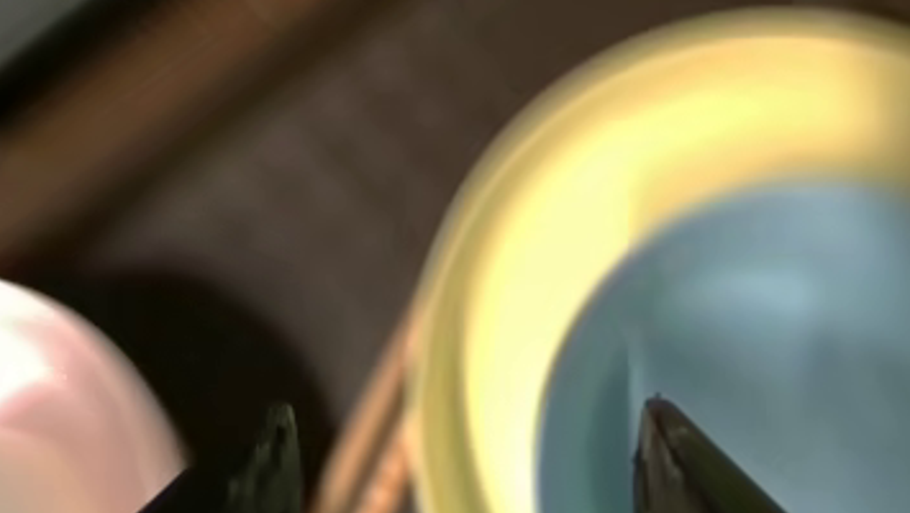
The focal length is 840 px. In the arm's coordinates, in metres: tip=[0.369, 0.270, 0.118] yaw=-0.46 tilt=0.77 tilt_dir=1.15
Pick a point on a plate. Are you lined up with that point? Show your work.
Plate: pixel (883, 355)
Where the gripper would land if lowered vertically: (476, 469)
Error right in the picture ≈ 0.104 m
Error up in the picture ≈ 0.028 m
Picture right, in the arm's axes = (cos(yaw), sin(yaw)) = (cos(-0.46), sin(-0.46)) = (0.896, -0.444)
Picture up, in the arm's axes = (-sin(yaw), cos(yaw)) = (0.444, 0.896)
Move = error right × picture right + error up × picture up = 0.104 × (0.896, -0.444) + 0.028 × (0.444, 0.896) = (0.106, -0.021) m
Target = tip + move = (0.369, 0.270) + (0.106, -0.021) = (0.475, 0.249) m
Distance to move = √(0.106² + (-0.021)²) = 0.108 m
Lined up (within 0.02 m)? 0.108 ≥ 0.02, so no
